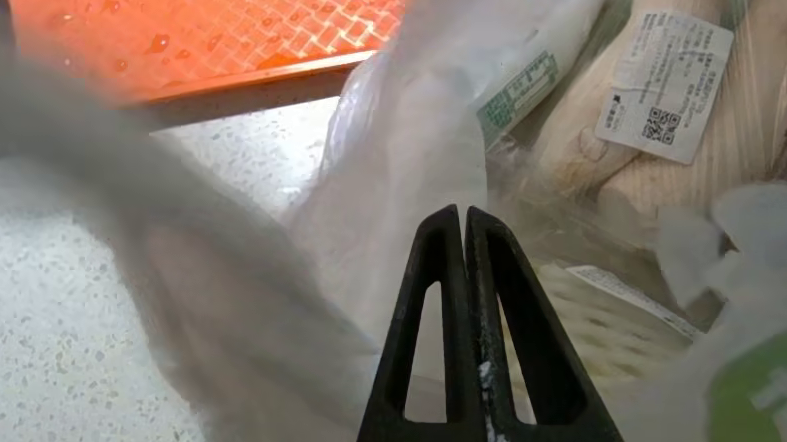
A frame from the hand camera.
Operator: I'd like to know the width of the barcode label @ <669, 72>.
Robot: approx. 4.1 centimetres
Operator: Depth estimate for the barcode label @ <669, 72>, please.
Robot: approx. 26.6 centimetres
